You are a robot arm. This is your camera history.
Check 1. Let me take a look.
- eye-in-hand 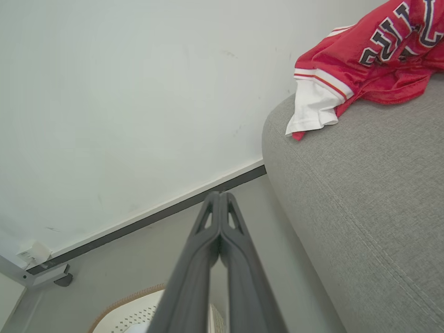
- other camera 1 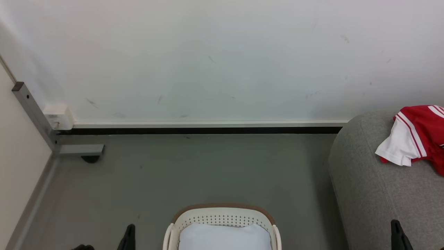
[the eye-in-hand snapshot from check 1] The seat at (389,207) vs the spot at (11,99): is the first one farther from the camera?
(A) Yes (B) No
(B)
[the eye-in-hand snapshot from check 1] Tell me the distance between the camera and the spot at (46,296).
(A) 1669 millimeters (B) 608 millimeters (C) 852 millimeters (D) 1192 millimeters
(C)
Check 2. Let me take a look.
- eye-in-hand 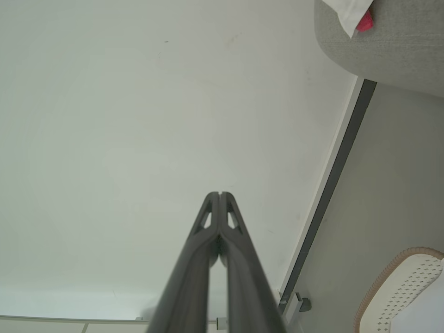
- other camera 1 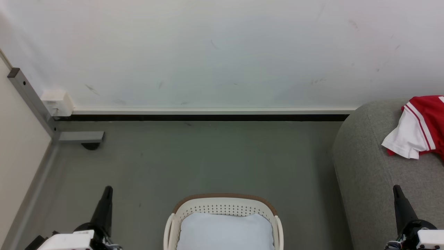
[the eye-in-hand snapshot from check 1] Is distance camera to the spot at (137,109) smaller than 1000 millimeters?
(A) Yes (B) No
(A)
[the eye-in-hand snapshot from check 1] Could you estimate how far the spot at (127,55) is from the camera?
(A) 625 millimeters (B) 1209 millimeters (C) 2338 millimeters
(A)
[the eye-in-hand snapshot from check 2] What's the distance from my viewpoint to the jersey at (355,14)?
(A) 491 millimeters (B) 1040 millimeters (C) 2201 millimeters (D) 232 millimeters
(D)
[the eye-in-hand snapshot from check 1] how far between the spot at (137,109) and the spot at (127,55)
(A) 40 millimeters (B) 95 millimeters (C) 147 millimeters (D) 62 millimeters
(C)
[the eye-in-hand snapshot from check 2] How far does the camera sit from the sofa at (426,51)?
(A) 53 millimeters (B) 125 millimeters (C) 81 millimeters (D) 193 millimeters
(D)
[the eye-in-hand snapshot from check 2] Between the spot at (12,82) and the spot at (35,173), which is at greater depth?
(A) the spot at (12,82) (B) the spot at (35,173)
(B)
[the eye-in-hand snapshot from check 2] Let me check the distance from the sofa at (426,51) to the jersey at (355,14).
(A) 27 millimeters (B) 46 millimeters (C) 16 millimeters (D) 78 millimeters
(D)
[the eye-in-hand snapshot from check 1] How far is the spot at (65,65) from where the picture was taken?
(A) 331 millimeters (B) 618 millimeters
(B)
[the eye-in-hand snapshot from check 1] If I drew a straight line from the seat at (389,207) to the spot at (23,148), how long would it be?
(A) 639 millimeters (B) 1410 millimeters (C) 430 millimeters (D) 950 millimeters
(D)
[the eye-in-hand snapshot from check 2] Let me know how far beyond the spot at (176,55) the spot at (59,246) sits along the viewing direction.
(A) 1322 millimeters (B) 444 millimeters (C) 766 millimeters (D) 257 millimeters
(D)
